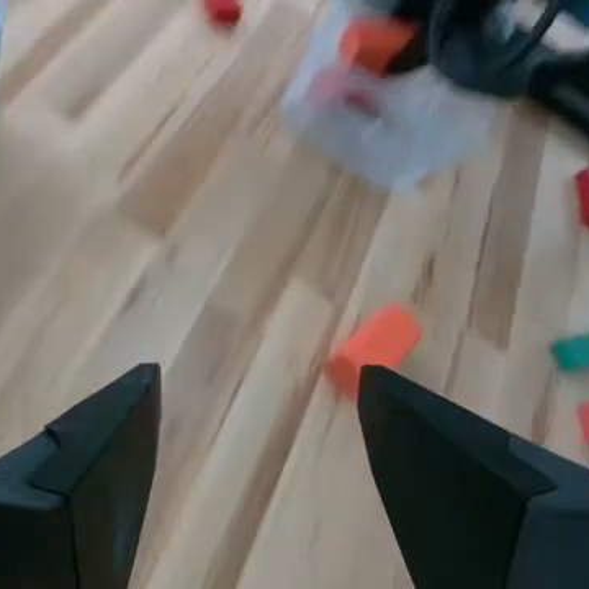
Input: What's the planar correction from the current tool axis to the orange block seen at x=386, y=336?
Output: right 0.094 m, down 0.081 m
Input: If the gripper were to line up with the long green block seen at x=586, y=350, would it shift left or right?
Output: right
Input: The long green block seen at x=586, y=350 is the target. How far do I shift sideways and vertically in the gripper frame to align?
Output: right 0.275 m, down 0.123 m
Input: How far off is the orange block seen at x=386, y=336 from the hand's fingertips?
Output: ~0.245 m
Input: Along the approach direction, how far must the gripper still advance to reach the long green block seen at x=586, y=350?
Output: ~0.277 m
